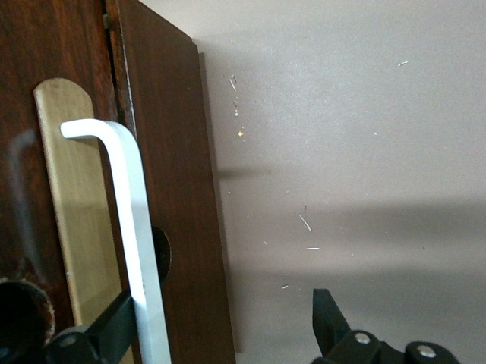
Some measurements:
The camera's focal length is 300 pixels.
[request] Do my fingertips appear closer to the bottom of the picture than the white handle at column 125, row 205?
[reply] Yes.
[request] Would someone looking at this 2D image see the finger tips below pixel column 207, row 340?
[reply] No.
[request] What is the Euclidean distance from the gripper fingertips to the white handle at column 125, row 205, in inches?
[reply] 3.0 in.
